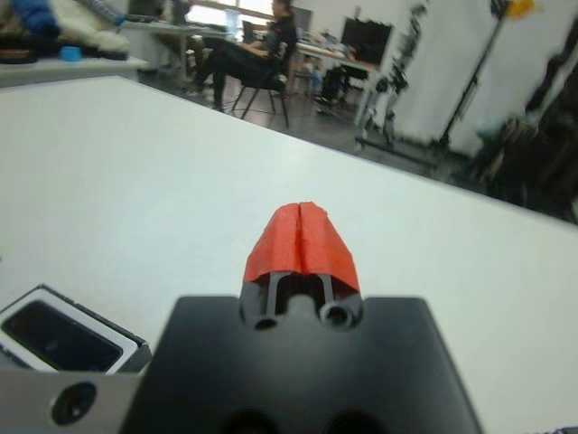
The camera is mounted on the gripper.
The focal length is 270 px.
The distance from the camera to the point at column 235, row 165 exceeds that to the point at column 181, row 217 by 133 millimeters.
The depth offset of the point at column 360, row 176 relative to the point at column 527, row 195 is -1552 millimeters.
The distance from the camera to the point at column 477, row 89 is 2582 millimeters.
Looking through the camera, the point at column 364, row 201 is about 438 millimeters away.
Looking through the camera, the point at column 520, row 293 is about 320 millimeters away.
